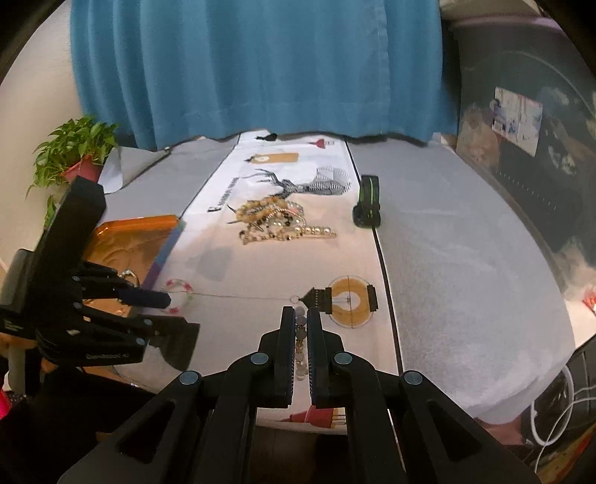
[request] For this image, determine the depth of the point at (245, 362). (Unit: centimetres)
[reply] The camera is 7.0 cm from the point at (245, 362).
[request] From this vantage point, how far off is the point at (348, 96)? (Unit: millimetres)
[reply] 458 mm from the camera.
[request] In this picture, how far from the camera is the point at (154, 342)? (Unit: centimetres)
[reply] Its depth is about 20.2 cm.
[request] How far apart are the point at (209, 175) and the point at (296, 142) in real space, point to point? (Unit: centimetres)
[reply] Close to 25.7 cm.
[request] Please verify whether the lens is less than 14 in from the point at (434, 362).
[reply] yes
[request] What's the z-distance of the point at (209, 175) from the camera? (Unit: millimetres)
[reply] About 474 mm from the camera.
